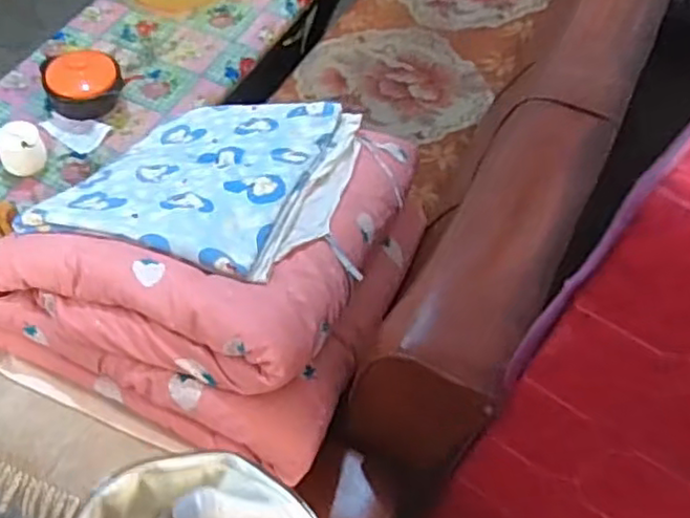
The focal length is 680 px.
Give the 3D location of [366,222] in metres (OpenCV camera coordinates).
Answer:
(0.025, -0.052, 1.029)

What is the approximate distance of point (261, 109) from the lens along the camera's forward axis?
4.084ft

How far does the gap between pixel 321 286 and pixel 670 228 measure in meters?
0.445

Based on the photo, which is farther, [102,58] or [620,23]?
[102,58]

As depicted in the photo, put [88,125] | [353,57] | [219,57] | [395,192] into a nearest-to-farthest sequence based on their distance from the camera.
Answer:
[395,192], [88,125], [219,57], [353,57]

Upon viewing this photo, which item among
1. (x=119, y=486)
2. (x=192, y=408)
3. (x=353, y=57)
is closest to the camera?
(x=119, y=486)

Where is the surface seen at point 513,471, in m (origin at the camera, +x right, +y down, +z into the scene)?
(0.187, 0.247, 0.828)

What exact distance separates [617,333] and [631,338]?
1.3 centimetres

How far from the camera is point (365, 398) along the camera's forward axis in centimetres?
82.8

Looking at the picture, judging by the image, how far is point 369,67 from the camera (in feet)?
6.488

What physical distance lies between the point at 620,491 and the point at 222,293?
18.31 inches

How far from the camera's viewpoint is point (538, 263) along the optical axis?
2.781 ft

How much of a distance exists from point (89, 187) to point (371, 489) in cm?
60.8

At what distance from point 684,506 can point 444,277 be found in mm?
316

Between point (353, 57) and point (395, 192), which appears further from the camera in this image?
point (353, 57)

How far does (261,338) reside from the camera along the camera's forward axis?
0.763 m

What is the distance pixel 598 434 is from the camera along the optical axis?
69.9 cm

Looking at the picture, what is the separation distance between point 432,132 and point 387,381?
110.0 cm

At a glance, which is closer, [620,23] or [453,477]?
[453,477]

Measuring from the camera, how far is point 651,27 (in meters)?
1.174

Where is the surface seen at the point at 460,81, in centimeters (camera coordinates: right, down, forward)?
(29.6, -47.9, 195.8)

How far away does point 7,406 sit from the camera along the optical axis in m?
0.850

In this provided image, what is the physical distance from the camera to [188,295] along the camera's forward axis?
2.625 ft
